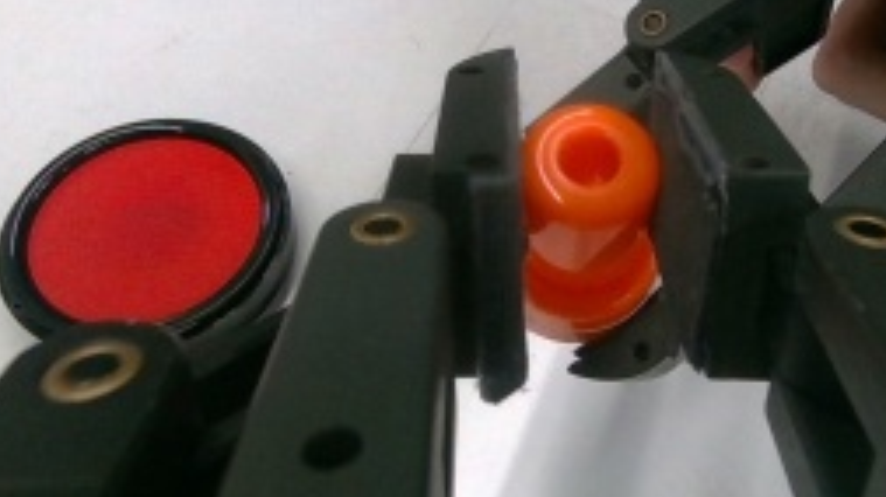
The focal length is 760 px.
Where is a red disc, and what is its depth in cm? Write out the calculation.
Pixel: (141, 232)
Opposite edges: (33, 229), (260, 229)
Apparent span = 260 − 33 = 227 px
True span ≈ 5.4 cm
Depth = focal length × true span ÷ apparent span = 760 × 5.4 ÷ 227 = 18.1 cm
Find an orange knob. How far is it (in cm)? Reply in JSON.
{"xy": [590, 173], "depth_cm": 10.4}
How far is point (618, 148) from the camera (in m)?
0.102
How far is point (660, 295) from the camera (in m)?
0.117
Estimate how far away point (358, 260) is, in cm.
7.2
